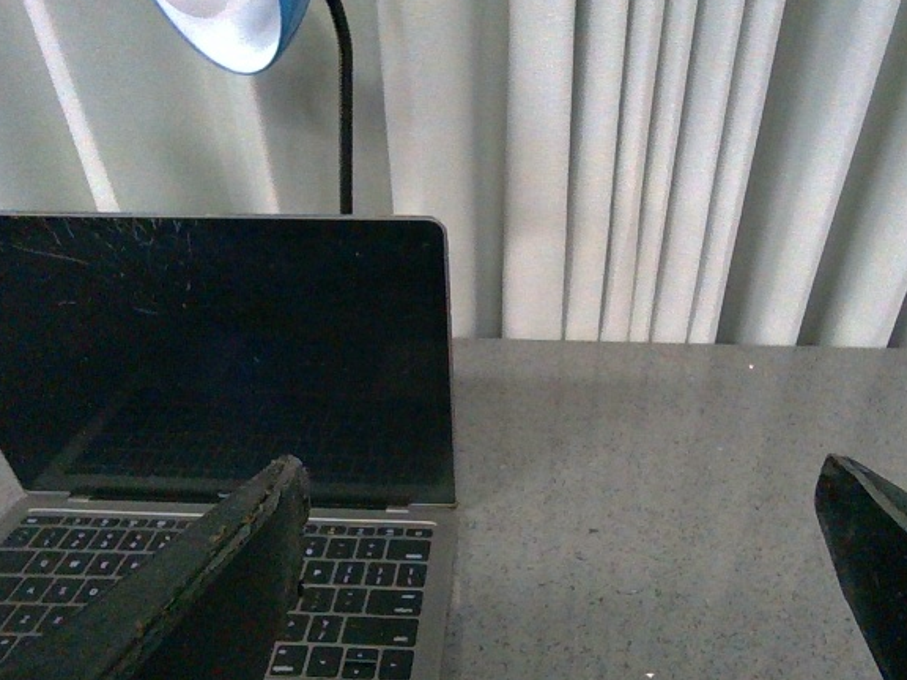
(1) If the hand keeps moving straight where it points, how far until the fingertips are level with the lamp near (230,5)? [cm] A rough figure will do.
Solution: 31 cm.
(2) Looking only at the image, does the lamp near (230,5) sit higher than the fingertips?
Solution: Yes.
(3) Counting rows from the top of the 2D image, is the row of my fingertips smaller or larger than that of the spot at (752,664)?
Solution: Smaller.
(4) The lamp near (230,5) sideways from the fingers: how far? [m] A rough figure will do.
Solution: Left by 0.16 m.
